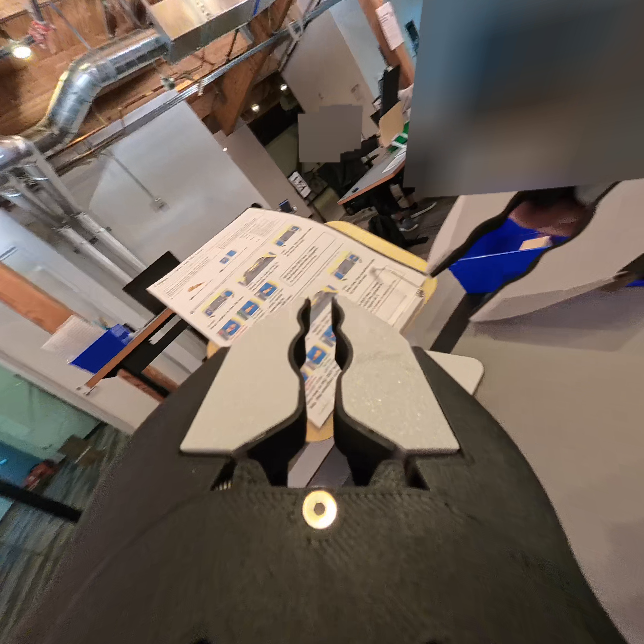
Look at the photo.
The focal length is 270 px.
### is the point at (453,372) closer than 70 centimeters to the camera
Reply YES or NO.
YES

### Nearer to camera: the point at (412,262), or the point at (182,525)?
The point at (182,525)

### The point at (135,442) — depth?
6.4 centimeters

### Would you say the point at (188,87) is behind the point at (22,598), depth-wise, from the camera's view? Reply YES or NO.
YES

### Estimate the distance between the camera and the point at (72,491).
389.3 centimeters

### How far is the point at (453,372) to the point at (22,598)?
448.0 centimeters

